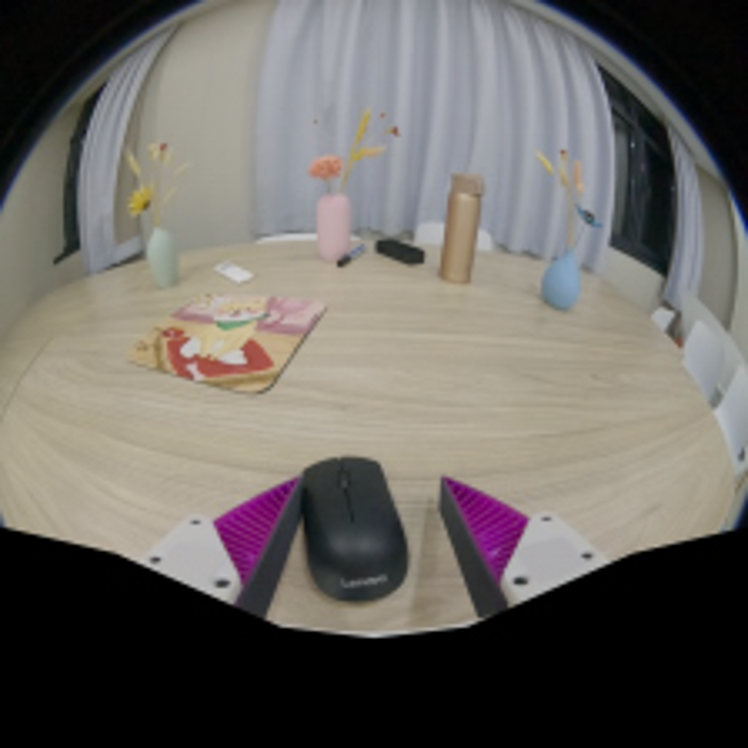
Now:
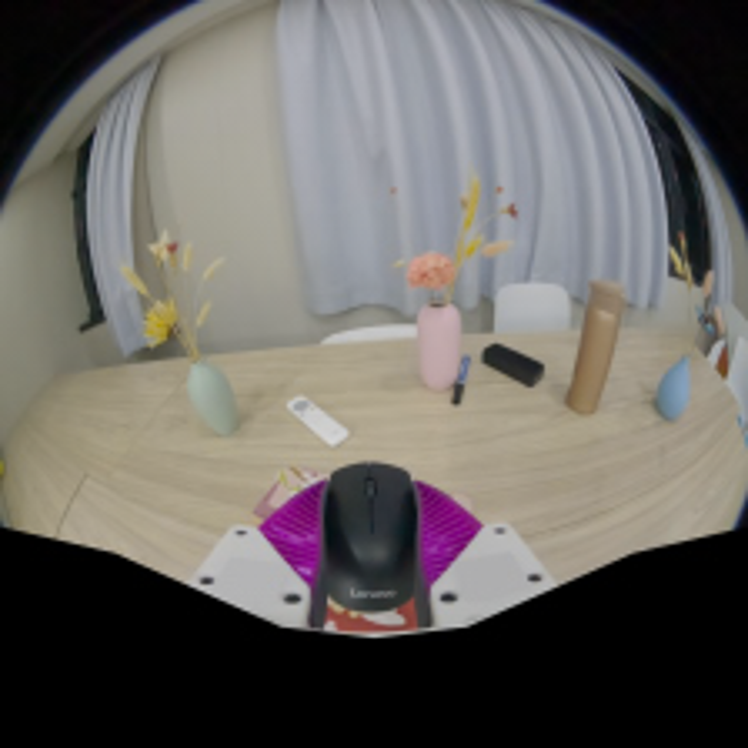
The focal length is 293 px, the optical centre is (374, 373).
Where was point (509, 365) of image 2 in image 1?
[397, 253]
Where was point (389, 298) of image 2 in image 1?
hidden
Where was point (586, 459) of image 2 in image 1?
[443, 302]
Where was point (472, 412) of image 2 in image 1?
[352, 271]
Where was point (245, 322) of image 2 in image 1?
[198, 243]
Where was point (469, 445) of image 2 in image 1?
[340, 284]
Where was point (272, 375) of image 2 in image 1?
[209, 258]
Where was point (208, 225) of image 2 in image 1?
[182, 160]
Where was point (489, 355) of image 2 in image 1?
[381, 246]
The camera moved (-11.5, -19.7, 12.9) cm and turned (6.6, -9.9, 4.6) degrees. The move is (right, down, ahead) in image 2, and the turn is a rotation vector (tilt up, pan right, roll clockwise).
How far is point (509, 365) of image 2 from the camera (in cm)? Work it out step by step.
In image 1: (397, 253)
Lens distortion: too large to triangulate
Depth by eye ≈ 49.6 cm
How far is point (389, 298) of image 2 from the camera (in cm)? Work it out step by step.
In image 1: hidden, so can't triangulate
Depth by eye ≈ 103.7 cm
